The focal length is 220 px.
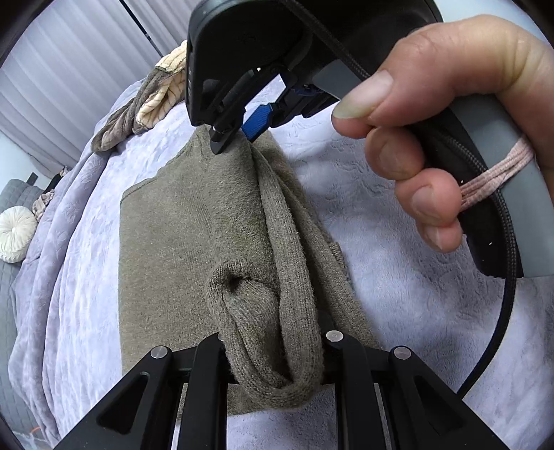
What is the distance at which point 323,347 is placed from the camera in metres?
0.072

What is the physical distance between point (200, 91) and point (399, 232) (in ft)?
0.467

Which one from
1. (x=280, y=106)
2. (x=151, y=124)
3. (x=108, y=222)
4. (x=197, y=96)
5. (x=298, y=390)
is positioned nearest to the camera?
(x=298, y=390)

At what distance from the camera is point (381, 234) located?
13.8 centimetres

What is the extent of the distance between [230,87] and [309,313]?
4.11 inches

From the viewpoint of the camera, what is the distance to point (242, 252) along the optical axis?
0.312ft

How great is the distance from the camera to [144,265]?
0.168m

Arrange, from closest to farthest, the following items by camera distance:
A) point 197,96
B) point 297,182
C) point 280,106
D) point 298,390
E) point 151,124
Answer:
point 298,390 → point 197,96 → point 280,106 → point 297,182 → point 151,124

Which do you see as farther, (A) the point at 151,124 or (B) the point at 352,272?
(A) the point at 151,124

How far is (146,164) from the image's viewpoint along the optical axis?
0.311m

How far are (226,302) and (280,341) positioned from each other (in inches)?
1.07

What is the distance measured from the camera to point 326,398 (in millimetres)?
97

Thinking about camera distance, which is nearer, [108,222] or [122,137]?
[108,222]

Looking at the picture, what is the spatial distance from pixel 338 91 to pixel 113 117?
75.2cm

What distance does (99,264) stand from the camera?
0.269m

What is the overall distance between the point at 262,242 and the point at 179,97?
0.466 metres

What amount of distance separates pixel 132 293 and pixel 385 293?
197 millimetres

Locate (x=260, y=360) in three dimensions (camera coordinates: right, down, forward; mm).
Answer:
(-6, 49, 69)

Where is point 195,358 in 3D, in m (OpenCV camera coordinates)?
(-0.029, 0.046, 0.064)

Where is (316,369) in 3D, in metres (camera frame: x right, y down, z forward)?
(0.014, 0.050, 0.064)

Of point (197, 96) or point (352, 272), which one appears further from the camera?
point (352, 272)

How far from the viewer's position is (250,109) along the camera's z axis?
10.23 inches

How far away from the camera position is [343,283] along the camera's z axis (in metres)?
0.120
